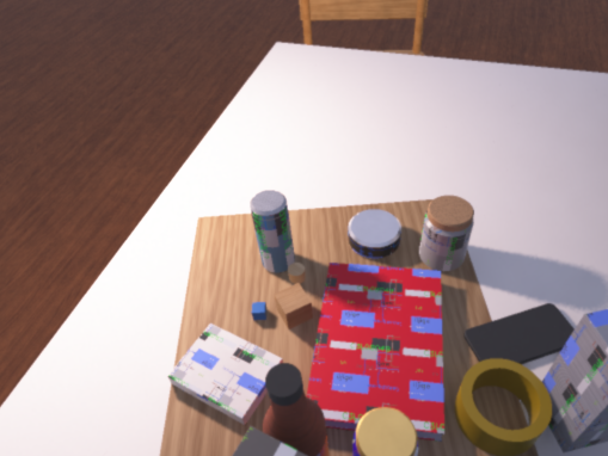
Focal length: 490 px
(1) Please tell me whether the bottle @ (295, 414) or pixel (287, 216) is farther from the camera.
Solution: pixel (287, 216)
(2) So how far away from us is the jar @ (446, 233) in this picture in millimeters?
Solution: 681
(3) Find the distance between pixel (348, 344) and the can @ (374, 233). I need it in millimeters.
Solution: 198
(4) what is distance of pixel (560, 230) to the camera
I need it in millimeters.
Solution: 781
